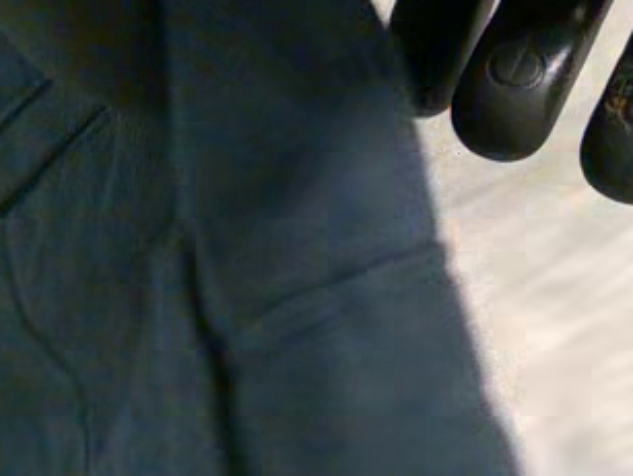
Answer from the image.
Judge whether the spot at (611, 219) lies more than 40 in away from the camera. No.
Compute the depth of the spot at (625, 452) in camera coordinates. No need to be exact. 22 in.
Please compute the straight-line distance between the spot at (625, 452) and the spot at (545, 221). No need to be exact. 7 in.
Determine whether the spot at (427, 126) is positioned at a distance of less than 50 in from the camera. Yes.
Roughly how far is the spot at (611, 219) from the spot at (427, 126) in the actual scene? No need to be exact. 6 in.
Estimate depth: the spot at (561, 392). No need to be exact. 22 in.
